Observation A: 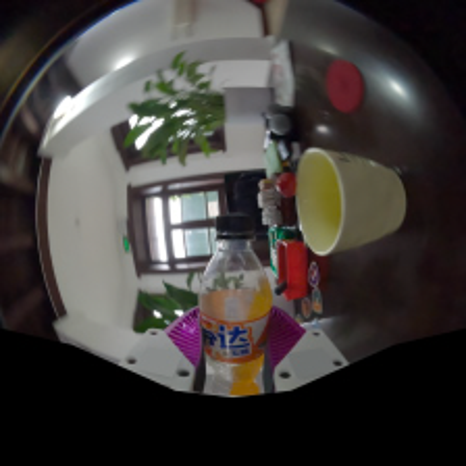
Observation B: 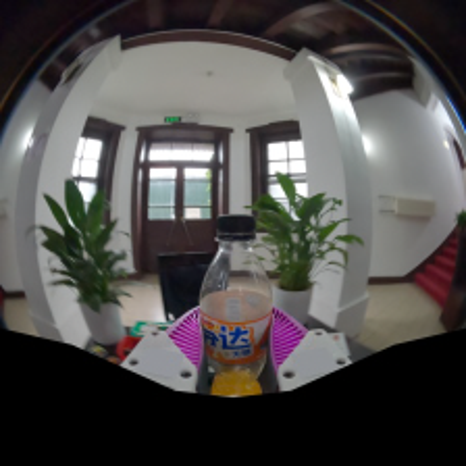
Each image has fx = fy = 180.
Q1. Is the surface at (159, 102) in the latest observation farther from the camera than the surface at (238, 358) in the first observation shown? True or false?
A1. True

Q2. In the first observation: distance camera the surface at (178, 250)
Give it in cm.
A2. 383.2 cm

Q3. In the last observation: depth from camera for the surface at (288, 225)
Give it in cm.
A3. 60.1 cm

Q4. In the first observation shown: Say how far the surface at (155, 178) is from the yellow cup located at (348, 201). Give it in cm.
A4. 375.4 cm

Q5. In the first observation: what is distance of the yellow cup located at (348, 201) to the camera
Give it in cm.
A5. 10.1 cm

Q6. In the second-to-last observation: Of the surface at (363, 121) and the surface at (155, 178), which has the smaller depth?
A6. The surface at (363, 121)

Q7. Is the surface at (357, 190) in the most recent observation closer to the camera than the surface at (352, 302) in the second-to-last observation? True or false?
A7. False

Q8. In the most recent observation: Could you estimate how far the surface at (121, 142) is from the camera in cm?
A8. 280.0 cm

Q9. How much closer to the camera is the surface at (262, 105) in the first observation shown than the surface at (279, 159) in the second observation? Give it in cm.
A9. 298.4 cm

